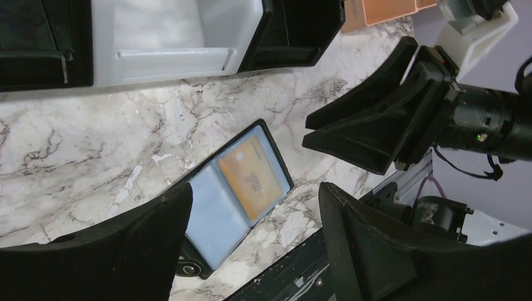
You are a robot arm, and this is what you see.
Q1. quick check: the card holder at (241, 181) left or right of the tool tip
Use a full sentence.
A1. Measured against the claw, the card holder at (241, 181) lies left.

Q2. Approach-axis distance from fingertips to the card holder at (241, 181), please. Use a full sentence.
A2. Along where the gripper points, the separation between its tips and the card holder at (241, 181) is 3.4 in.

